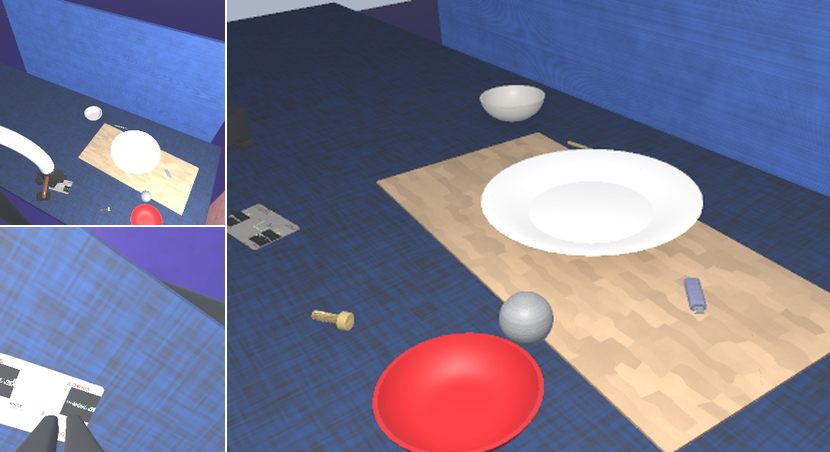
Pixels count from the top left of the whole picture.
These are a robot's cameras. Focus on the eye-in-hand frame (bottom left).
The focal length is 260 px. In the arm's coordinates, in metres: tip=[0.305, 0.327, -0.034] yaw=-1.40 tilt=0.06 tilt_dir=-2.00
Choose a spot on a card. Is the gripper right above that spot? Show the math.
Card: at (29, 394)
Where the gripper would land: (63, 375)
Offset right in the picture: about -0.025 m
Offset up in the picture: about -0.013 m
Picture right, in the arm's axes = (cos(yaw), sin(yaw)) = (cos(-1.40), sin(-1.40)) = (0.170, -0.985)
Picture up, in the arm's axes = (-sin(yaw), cos(yaw)) = (0.985, 0.170)
Move = offset right * picture right + offset up * picture up = -0.025 * (0.170, -0.985) + (-0.013) * (0.985, 0.170) = (-0.017, 0.022) m
Target = tip + move = (0.305, 0.327) + (-0.017, 0.022) = (0.288, 0.349) m
Distance to move = sqrt((-0.017)^2 + 0.022^2) = 0.028 m
Lined up (within 0.02 m)? 0.028 >= 0.02, so no
